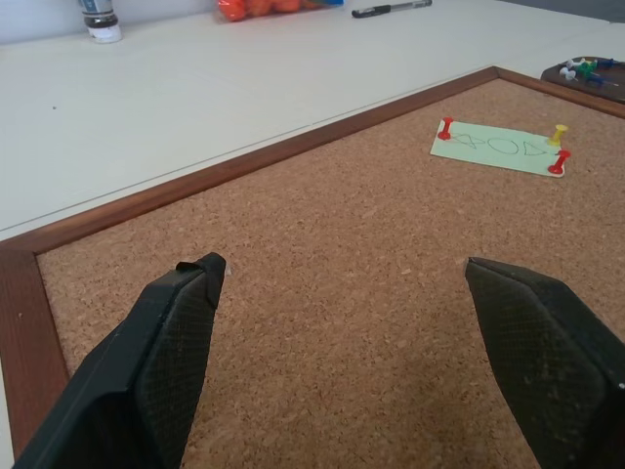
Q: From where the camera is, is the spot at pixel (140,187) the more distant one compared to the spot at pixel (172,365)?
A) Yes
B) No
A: A)
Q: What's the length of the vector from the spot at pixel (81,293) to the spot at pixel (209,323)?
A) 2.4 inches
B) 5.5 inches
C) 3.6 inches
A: C)
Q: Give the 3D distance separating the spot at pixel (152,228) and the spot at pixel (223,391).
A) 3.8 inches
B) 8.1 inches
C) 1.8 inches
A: A)
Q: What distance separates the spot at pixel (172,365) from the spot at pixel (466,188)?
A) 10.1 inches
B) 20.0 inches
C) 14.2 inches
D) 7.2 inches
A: D)
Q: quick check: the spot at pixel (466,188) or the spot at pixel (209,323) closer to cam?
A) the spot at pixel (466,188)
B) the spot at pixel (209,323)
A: B)
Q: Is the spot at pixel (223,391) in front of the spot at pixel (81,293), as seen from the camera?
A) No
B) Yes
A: B)
